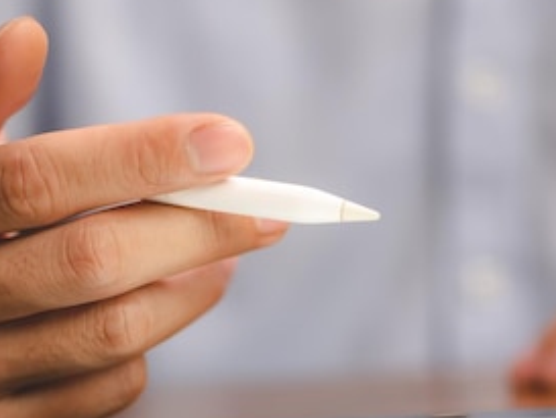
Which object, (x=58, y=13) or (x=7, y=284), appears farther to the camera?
(x=58, y=13)

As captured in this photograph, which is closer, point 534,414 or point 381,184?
point 534,414

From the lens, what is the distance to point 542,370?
23.8 inches

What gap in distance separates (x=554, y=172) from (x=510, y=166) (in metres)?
0.03

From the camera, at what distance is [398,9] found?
36.8 inches

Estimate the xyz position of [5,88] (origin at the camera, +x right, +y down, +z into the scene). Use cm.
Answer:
(-8, -3, 39)

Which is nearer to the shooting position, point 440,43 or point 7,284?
point 7,284

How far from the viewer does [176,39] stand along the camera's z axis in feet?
3.15

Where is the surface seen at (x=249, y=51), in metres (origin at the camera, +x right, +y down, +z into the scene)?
(-0.02, -0.11, 0.95)

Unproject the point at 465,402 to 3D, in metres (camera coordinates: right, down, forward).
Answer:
(0.07, 0.08, 0.53)

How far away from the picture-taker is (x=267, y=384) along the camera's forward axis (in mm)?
692

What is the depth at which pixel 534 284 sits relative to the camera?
908 millimetres

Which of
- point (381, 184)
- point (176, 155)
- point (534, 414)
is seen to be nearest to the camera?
point (176, 155)

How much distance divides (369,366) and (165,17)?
0.93ft

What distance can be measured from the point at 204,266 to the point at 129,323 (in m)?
0.03

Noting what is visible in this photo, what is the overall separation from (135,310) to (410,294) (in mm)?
515

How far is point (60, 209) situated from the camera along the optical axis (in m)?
0.38

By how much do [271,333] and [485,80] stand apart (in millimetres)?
222

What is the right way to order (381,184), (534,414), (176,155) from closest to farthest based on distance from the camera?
(176,155) < (534,414) < (381,184)

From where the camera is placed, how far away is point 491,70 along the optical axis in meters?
0.92

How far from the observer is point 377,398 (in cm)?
56

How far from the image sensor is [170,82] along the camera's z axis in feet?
3.14

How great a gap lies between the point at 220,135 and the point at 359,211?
4 cm
